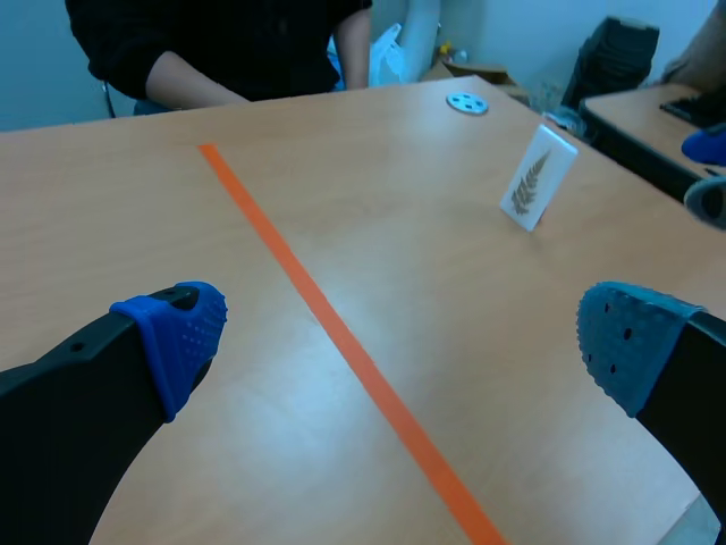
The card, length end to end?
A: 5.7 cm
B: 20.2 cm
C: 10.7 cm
C
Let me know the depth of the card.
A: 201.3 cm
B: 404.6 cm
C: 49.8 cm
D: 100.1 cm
C
